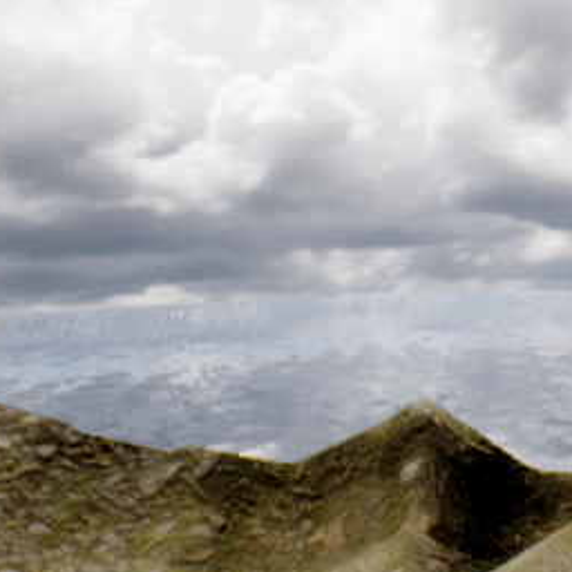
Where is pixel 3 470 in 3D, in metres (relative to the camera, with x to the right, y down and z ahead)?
(-10.50, 6.66, 30.61)

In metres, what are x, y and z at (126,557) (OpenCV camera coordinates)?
(-5.36, 9.29, 28.47)

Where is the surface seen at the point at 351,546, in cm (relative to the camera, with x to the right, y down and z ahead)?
(264, 899, 2749)

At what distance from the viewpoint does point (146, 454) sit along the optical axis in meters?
33.1

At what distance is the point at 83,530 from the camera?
29171 millimetres

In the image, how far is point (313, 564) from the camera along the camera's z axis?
27560 millimetres

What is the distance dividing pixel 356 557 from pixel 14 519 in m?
12.4

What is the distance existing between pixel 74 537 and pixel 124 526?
5.80 ft

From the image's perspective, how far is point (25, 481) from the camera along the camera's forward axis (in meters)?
30.5

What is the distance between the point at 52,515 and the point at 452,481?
1494 centimetres

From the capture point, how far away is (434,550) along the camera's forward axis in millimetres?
25370

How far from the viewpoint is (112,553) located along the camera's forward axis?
28.5 meters

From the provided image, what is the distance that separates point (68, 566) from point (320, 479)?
973 cm

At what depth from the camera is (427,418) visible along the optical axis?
30.8 metres

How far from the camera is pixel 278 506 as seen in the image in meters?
30.7

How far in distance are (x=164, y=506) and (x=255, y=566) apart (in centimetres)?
447

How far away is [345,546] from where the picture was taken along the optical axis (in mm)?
27672
